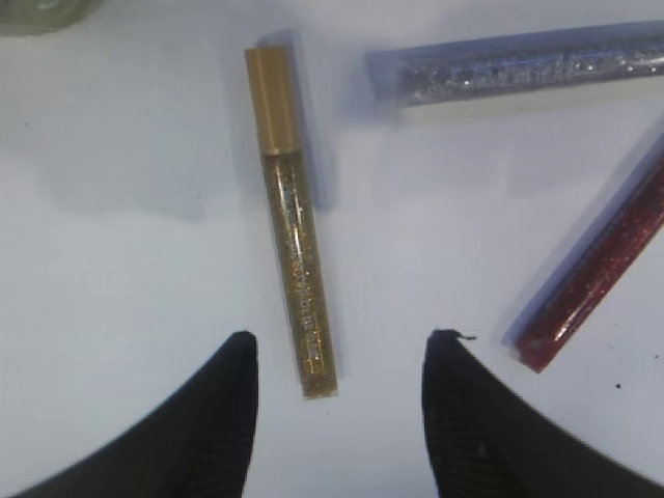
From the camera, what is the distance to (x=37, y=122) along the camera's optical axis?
0.162 meters

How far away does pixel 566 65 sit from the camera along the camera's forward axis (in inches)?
6.52

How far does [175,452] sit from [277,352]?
12.9cm

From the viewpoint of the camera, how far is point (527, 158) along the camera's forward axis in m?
0.184

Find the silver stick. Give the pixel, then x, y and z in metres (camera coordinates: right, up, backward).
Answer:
[519, 71], at (0.060, 0.051, -0.164)

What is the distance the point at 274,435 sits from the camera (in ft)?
0.699

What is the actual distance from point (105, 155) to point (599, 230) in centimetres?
18.0

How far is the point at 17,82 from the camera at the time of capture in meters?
0.157

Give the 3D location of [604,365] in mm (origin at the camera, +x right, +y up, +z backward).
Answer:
(116, -57, -220)

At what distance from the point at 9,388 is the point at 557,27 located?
9.16 inches

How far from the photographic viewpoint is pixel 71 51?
0.156m

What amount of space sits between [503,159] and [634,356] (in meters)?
0.110

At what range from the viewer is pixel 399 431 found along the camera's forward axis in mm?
220

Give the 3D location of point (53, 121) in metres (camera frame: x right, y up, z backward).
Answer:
(-0.088, 0.035, -0.162)

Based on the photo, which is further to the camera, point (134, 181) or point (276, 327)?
point (276, 327)

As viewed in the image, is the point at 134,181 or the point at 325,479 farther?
the point at 325,479

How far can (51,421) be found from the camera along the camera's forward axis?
0.199 meters
